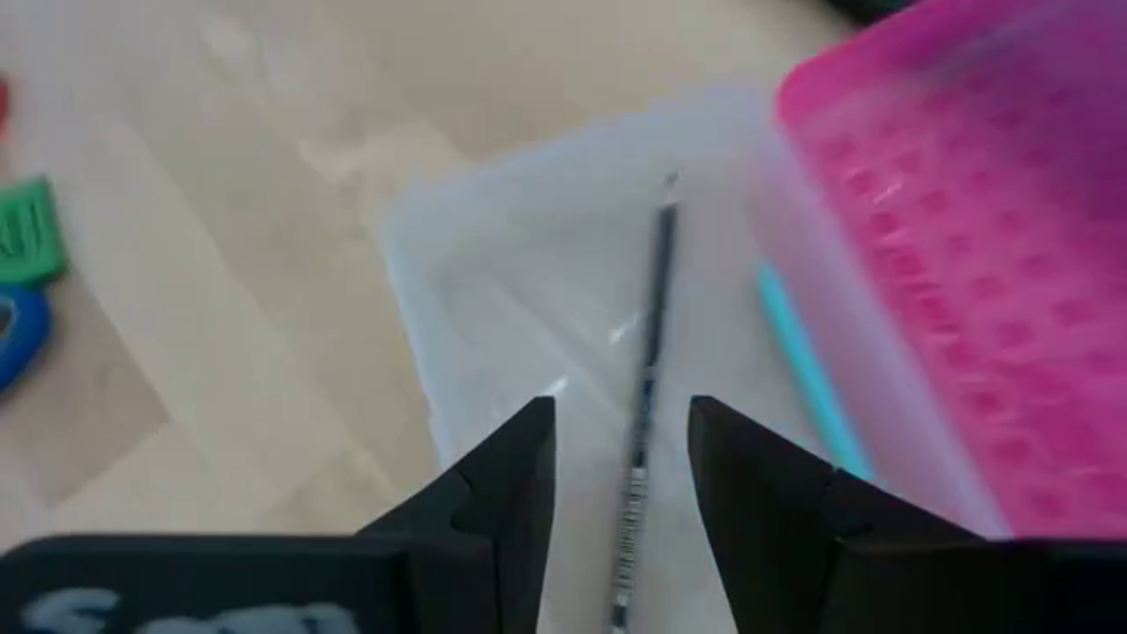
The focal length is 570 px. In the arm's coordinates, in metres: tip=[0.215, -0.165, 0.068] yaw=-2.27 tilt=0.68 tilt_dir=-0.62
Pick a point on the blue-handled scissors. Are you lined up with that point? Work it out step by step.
Blue-handled scissors: pixel (25, 310)
Going straight down, the gripper lands at: (615, 454)
Offset right in the picture ≈ -0.206 m
Offset up in the picture ≈ 0.050 m
Picture right, in the arm's axes = (cos(yaw), sin(yaw)) = (cos(-2.27), sin(-2.27)) = (-0.644, -0.765)
Picture up, in the arm's axes = (-sin(yaw), cos(yaw)) = (0.765, -0.644)
Move = offset right · picture right + offset up · picture up = -0.206 · (-0.644, -0.765) + 0.050 · (0.765, -0.644) = (0.171, 0.125) m
Target = tip + move = (0.215, -0.165) + (0.171, 0.125) = (0.386, -0.040) m
Length of the move = √(0.171² + 0.125²) = 0.212 m
Lined up (within 0.02 m)? 0.212 ≥ 0.02, so no
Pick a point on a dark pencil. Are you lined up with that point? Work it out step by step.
Dark pencil: pixel (631, 511)
Going straight down, the gripper lands at: (615, 454)
Offset right in the picture ≈ 0.005 m
Offset up in the picture ≈ -0.017 m
Picture right, in the arm's axes = (cos(yaw), sin(yaw)) = (cos(-2.27), sin(-2.27)) = (-0.644, -0.765)
Picture up, in the arm's axes = (-sin(yaw), cos(yaw)) = (0.765, -0.644)
Move = offset right · picture right + offset up · picture up = 0.005 · (-0.644, -0.765) + (-0.017) · (0.765, -0.644) = (-0.016, 0.007) m
Target = tip + move = (0.215, -0.165) + (-0.016, 0.007) = (0.199, -0.158) m
Length of the move = √((-0.016)² + 0.007²) = 0.017 m
Lined up (within 0.02 m)? 0.017 < 0.02, so yes
